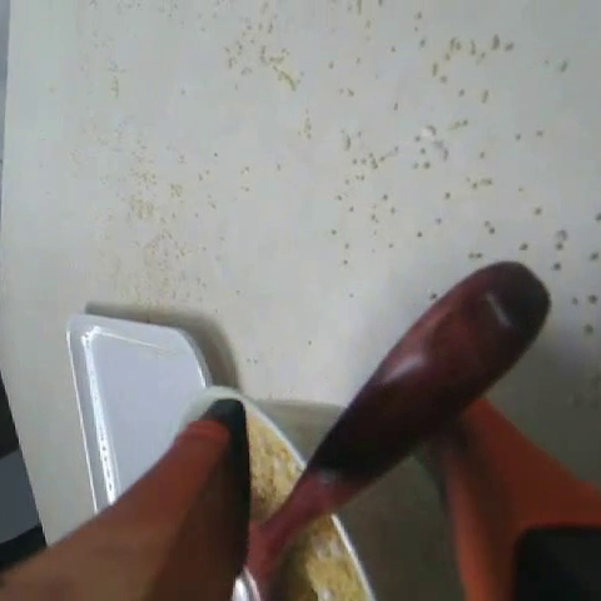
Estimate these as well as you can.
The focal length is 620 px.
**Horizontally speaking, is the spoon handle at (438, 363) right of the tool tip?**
Yes

